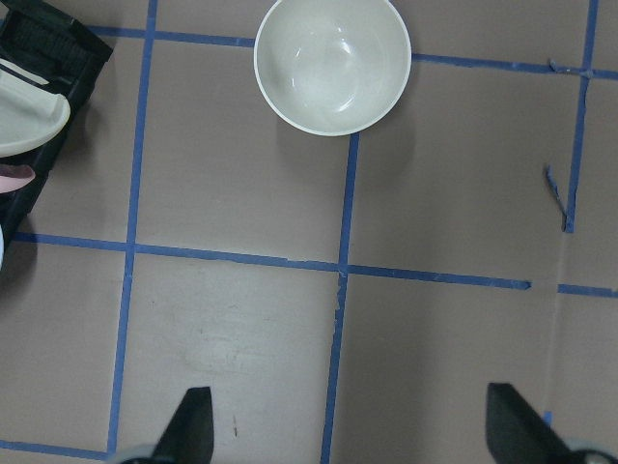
**What's the 3D distance the spot at pixel <565, 15> to the spot at pixel <520, 248>?
a. 259 mm b. 144 mm**
a

**How far is the spot at pixel <520, 248> from me, looking through this camera?
a. 489 mm b. 949 mm**
a

**How far is the spot at pixel <519, 300> from the spot at pixel <280, 190>?
a. 196 mm b. 288 mm**
b

**What's the depth to the spot at pixel <356, 139>?
a. 112 mm b. 494 mm c. 1038 mm d. 235 mm**
b

**How far apart, point to point, are the spot at pixel <356, 139> and the spot at pixel <18, 103>?
a. 575 mm b. 220 mm c. 356 mm d. 931 mm**
c

**What's the range from the camera to the spot at pixel <519, 300>?
a. 490 mm b. 134 mm c. 257 mm d. 70 mm**
a

